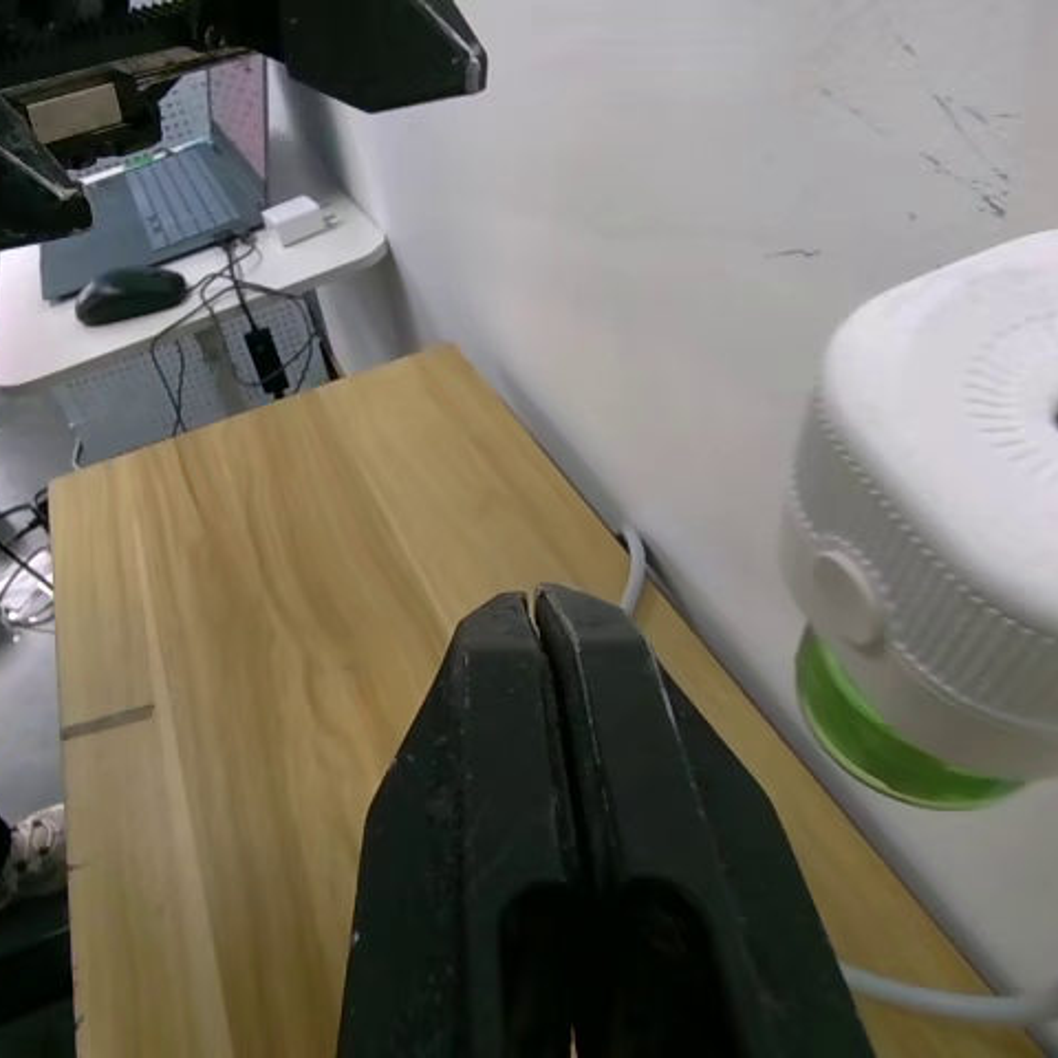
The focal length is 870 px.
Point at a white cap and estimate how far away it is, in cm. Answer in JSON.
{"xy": [977, 556], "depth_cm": 9.0}
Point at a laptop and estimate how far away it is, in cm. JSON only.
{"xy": [192, 197], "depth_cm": 95.5}
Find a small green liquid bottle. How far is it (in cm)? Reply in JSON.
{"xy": [845, 721], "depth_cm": 13.3}
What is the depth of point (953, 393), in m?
0.10
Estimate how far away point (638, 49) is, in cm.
30.2
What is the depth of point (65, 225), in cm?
10.9
